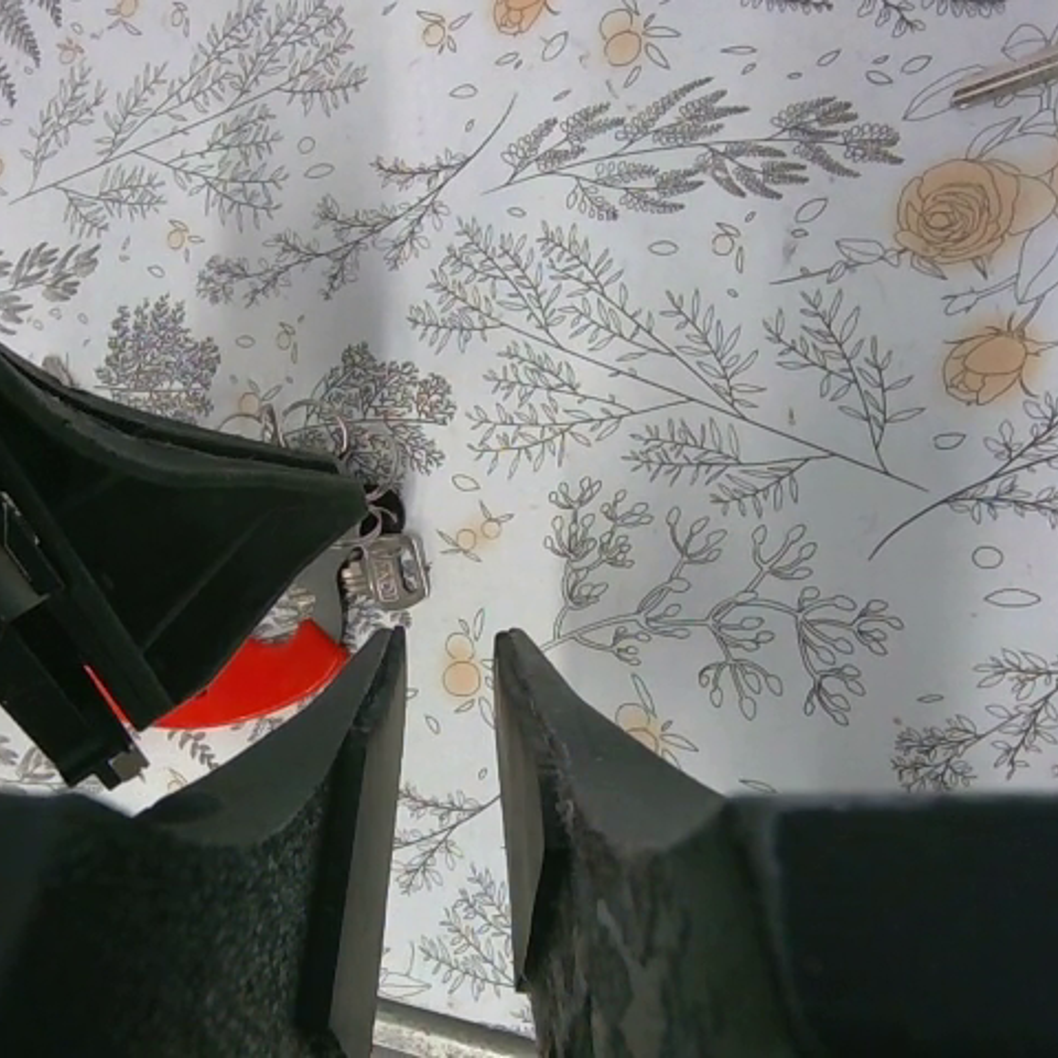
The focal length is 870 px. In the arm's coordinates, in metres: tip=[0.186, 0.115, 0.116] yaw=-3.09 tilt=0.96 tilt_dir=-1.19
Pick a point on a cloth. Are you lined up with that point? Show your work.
Cloth: at (735, 347)
Spot straight below the gripper: (618, 606)
Error right in the image ≈ 0.033 m
Error up in the image ≈ 0.072 m
Image right, in the arm's axes = (cos(yaw), sin(yaw)) = (cos(-3.09), sin(-3.09)) = (-0.999, -0.052)
Image up, in the arm's axes = (-sin(yaw), cos(yaw)) = (0.052, -0.999)
Move = error right * image right + error up * image up = 0.033 * (-0.999, -0.052) + 0.072 * (0.052, -0.999) = (-0.029, -0.074) m
Goal = tip + move = (0.186, 0.115) + (-0.029, -0.074) = (0.157, 0.041) m
Length of the move = sqrt((-0.029)^2 + (-0.074)^2) = 0.079 m
Lined up (within 0.02 m)? 0.079 >= 0.02, so no
